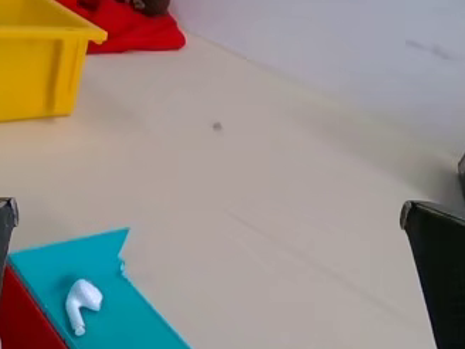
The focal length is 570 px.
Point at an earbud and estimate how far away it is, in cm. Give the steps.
Position in the image: (85, 295)
Edge pixels: (69, 323), (93, 286)
Size in the image = √((93 − 69)² + (323 − 286)²) = 44 px
True size ≈ 2.3 cm
Distance from the camera = focal length × true size ÷ size in the image = 570 × 2.3 ÷ 44 = 29.8 cm
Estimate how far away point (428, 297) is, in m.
0.095
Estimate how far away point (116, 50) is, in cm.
69.8
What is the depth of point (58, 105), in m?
0.483
